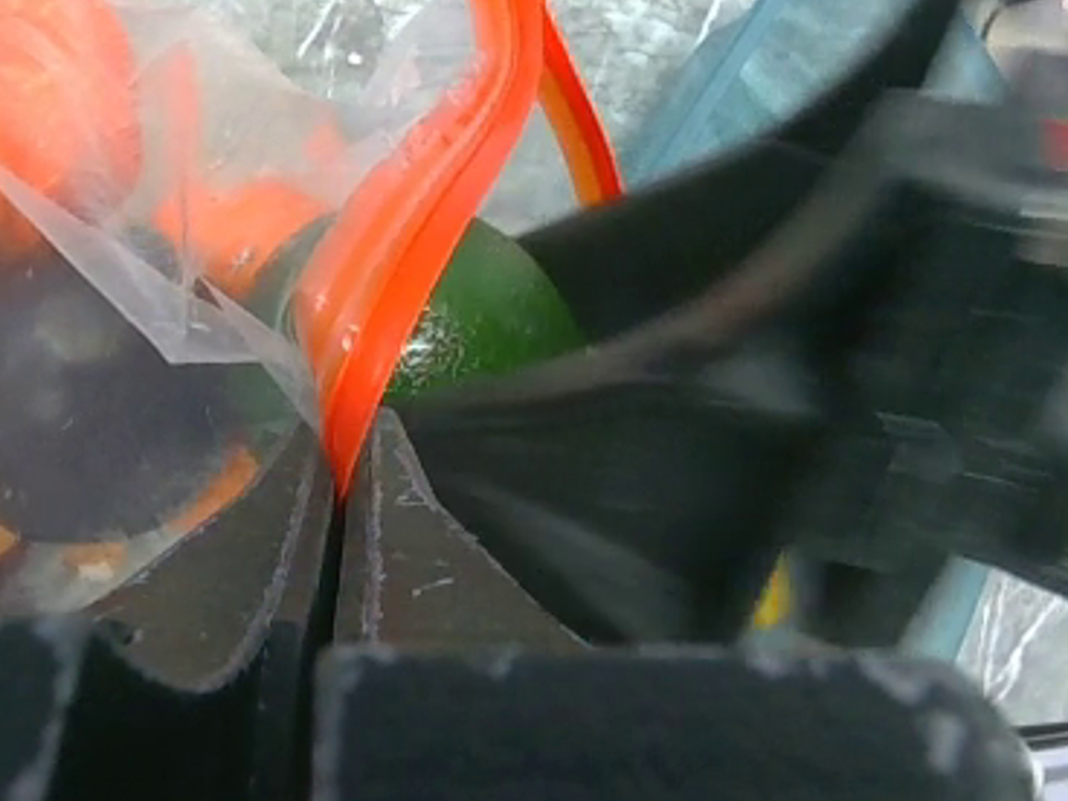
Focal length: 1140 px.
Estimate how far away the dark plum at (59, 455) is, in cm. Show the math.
True size ~ 4.7 cm
Endpoints: (17, 532), (131, 326)
Size in the image = sqrt((131 - 17)**2 + (532 - 326)**2) = 235 px
Distance = focal length * true size / size in the image = 1140 * 4.7 / 235 = 22.8 cm
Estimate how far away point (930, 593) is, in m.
0.16
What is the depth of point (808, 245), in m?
0.13
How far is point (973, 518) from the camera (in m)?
0.15
